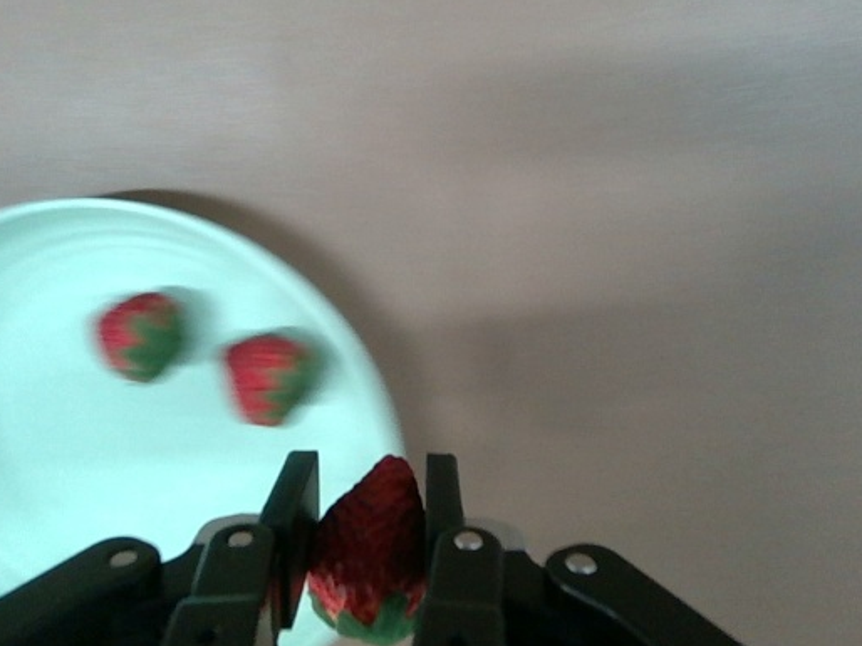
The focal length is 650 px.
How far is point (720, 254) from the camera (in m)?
0.231
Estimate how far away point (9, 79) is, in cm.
22.5
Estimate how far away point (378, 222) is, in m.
0.233
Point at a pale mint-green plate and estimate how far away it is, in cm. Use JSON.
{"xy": [15, 455], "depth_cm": 25.5}
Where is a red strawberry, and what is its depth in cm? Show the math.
Pixel: (140, 333)
Edge pixels: (127, 301), (162, 371)
Size in the image = sqrt((162 - 127)^2 + (371 - 301)^2) = 78 px
Physical size ≈ 2.6 cm
Distance from the camera = focal length * physical size / size in the image = 650 * 2.6 / 78 = 21.7 cm
